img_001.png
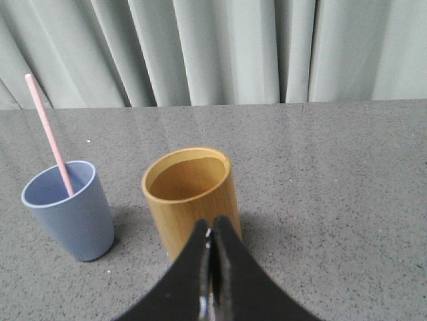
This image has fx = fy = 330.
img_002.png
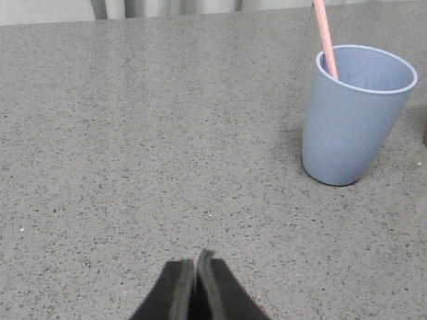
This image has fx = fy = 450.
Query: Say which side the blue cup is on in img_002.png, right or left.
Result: Right.
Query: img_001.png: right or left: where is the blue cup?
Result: Left.
